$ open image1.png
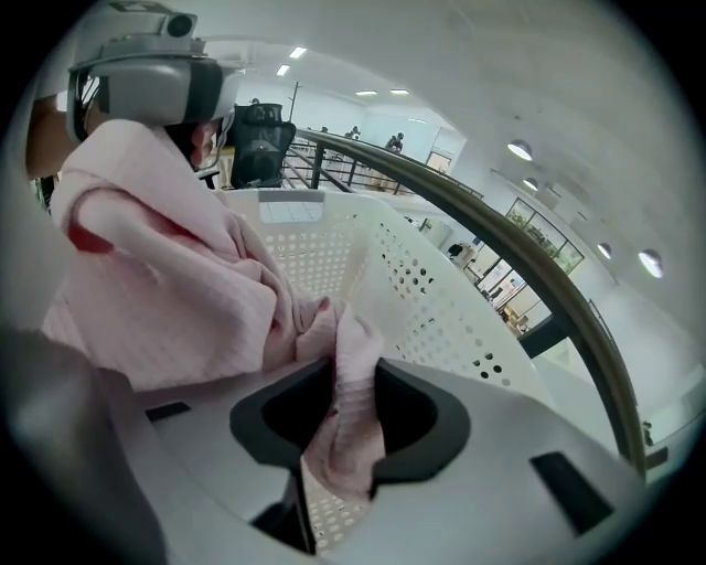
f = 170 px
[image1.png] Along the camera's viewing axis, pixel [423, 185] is 42.2 centimeters out.
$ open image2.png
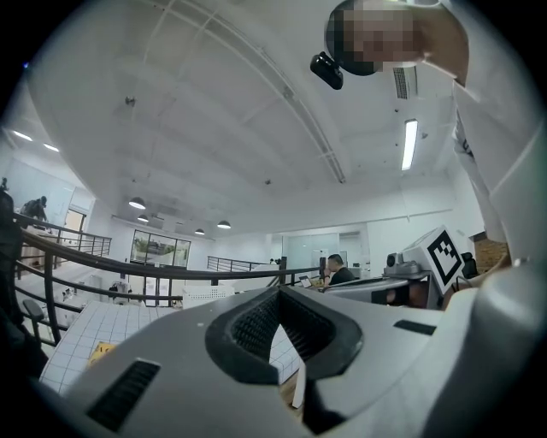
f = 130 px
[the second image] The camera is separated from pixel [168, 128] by 206.4 centimeters.
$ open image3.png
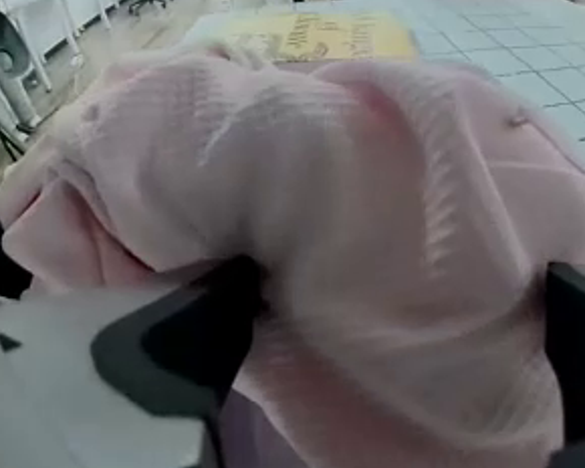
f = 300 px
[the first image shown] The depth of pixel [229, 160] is 118.8 centimeters.
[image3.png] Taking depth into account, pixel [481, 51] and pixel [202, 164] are 34.6 centimeters apart.
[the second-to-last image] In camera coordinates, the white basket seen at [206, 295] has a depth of 73.3 centimeters.
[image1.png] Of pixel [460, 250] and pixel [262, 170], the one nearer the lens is pixel [262, 170].
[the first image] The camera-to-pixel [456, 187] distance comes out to 36.4 centimeters.
